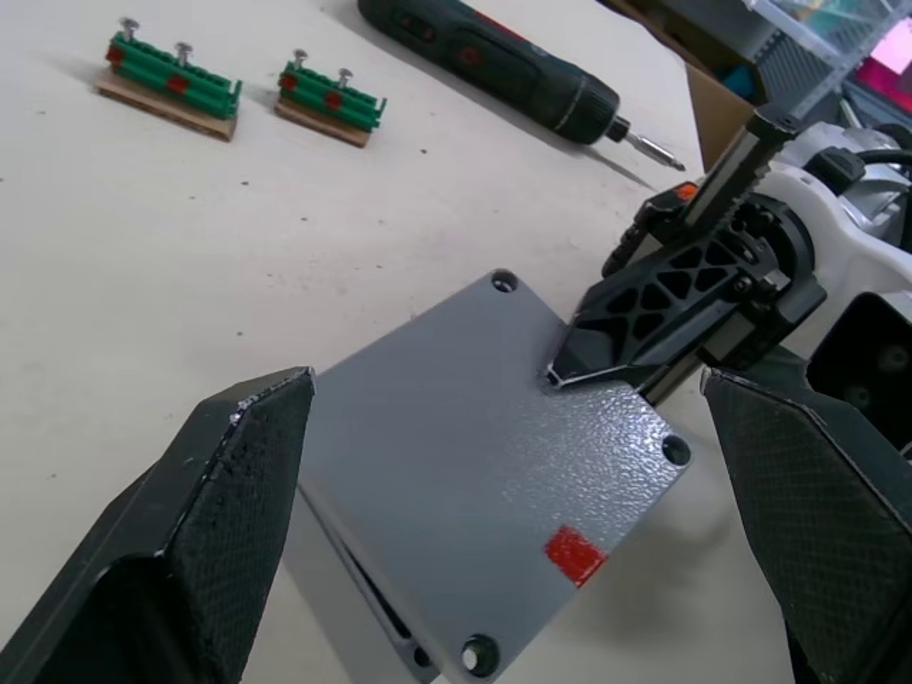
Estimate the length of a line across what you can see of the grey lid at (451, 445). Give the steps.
True span: about 7.3 cm
Edge pixels: (358, 353), (587, 579)
Span in pixels = sqrt((587 - 358)^2 + (579 - 353)^2) = 322 px
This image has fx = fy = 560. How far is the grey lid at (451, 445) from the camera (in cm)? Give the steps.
Depth = focal length * true span / span in pixels = 560 * 7.3 / 322 = 12.7 cm
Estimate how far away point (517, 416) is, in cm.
13.7
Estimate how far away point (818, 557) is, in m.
0.069
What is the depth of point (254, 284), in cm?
19.5
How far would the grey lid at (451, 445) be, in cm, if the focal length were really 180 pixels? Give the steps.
Depth = focal length * true span / span in pixels = 180 * 7.3 / 322 = 4.1 cm
